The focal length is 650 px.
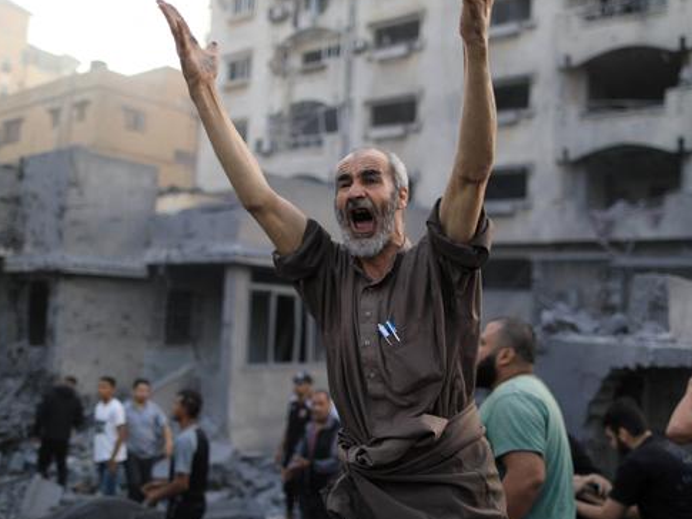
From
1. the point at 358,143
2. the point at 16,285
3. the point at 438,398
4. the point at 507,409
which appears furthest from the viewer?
the point at 358,143

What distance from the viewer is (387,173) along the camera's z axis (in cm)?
190

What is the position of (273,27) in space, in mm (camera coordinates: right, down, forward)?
(-2814, -8953, 25254)

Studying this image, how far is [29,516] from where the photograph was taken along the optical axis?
6061 mm

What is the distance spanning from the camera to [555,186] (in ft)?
63.8

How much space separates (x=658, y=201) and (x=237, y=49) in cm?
1686

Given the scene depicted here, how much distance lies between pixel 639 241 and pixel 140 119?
64.8 feet

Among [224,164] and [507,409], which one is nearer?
[224,164]

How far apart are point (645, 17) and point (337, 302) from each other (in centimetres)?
1946

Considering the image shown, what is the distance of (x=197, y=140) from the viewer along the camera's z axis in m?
28.2

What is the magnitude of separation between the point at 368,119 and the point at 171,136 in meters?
10.7

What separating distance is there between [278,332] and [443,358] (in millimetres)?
13013

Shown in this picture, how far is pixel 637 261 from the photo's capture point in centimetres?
1773

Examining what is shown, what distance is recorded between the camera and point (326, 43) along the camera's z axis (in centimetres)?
2415

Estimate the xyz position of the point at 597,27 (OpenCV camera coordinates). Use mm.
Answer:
(7154, -6607, 18808)

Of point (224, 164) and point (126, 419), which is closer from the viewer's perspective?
point (224, 164)

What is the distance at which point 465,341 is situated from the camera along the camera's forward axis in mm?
1783

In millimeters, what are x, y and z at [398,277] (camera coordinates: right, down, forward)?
(148, 50, 1836)

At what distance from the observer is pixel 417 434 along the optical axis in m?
1.63

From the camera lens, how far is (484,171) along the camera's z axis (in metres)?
1.62

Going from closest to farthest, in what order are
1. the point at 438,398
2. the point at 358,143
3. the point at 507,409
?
the point at 438,398 → the point at 507,409 → the point at 358,143

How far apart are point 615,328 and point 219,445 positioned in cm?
722

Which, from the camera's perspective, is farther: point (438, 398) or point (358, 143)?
point (358, 143)
